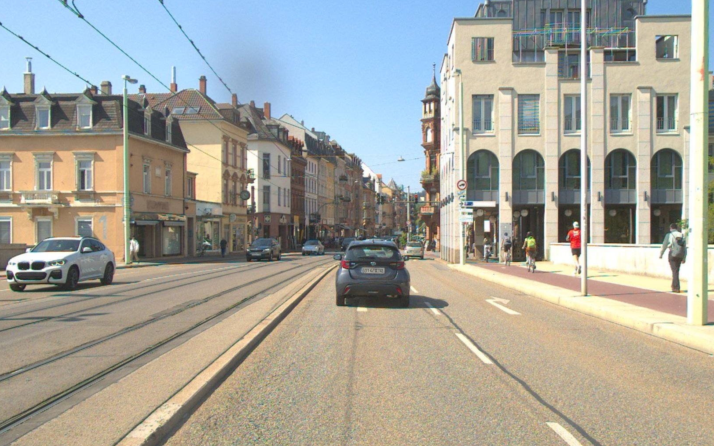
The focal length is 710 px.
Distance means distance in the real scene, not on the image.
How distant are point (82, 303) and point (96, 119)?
33161mm

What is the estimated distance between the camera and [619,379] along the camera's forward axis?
7930 mm

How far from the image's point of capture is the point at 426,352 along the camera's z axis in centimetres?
988

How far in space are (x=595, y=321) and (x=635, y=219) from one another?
37.9 m

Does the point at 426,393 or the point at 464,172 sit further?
the point at 464,172

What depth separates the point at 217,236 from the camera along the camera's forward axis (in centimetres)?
6605

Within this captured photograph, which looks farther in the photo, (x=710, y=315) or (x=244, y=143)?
(x=244, y=143)

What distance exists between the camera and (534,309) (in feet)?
53.3

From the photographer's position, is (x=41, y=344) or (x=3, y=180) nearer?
(x=41, y=344)

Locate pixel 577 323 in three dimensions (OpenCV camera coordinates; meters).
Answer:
(4.19, 1.83, 13.38)

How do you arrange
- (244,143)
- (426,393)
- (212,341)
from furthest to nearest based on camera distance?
(244,143), (212,341), (426,393)

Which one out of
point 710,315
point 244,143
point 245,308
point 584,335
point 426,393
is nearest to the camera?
point 426,393

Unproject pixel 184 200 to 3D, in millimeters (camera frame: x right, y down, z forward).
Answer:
(-13752, -1728, 57265)

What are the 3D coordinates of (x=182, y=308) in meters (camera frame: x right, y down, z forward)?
(-3.80, 1.79, 15.56)

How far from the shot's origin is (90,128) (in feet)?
155

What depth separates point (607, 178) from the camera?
44381 mm

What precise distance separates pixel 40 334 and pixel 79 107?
3926 centimetres

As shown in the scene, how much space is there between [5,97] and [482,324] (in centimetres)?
4441

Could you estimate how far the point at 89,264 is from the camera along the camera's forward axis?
23.5 meters

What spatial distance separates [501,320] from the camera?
13.9m

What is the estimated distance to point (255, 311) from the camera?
14.5m

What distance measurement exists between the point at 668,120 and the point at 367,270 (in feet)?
114

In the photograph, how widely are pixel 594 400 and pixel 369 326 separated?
6188 mm
